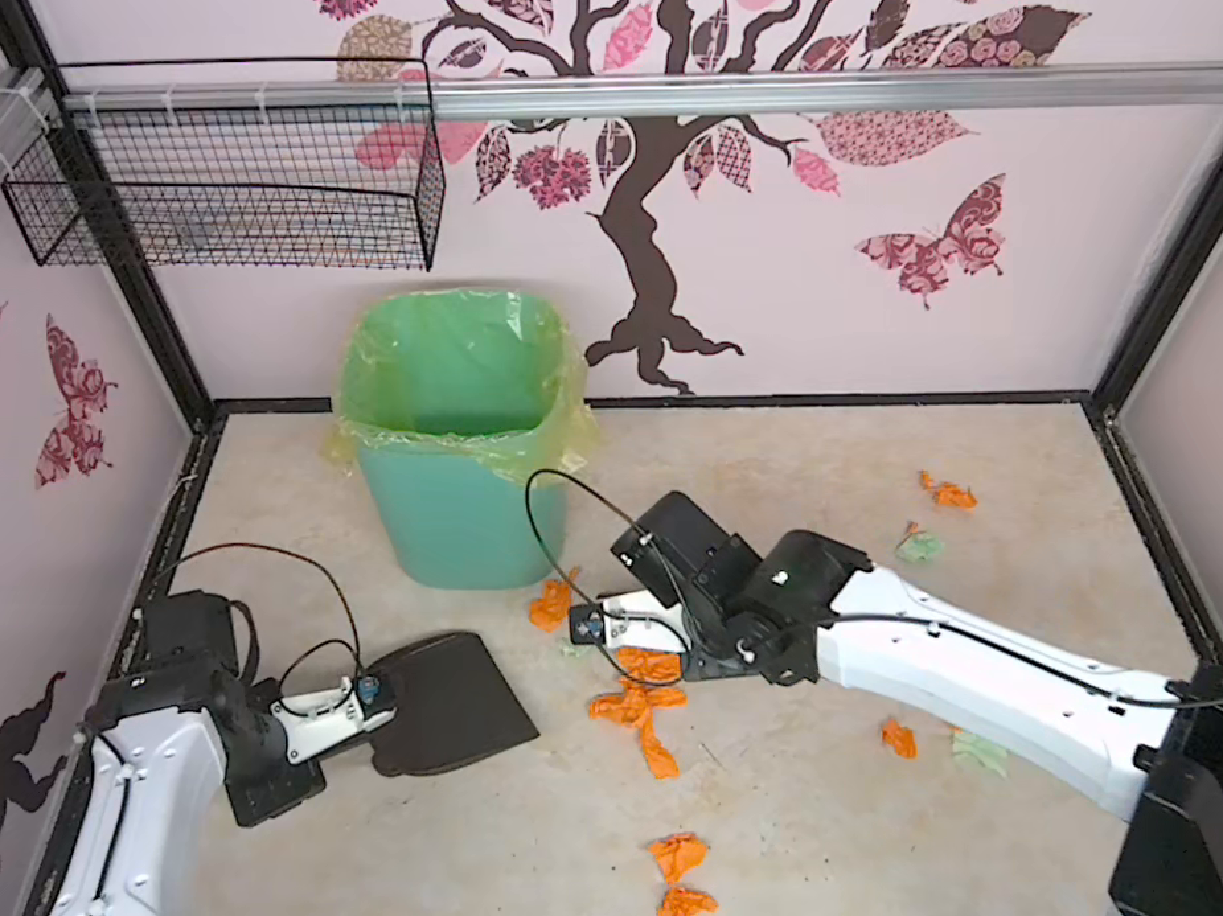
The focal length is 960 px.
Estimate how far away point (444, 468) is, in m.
0.865
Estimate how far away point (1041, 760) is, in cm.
50.6
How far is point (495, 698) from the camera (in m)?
0.932
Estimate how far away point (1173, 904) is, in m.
0.477
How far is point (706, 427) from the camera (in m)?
1.216
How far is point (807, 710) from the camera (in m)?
0.963
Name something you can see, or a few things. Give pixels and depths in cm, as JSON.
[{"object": "black wire basket", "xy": [360, 188], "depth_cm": 81.9}]
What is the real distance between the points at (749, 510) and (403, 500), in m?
0.404
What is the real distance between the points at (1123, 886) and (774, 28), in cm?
77.7
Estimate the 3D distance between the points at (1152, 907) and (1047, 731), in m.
0.105
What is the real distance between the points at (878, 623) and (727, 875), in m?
0.423
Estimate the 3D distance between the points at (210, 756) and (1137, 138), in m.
1.062
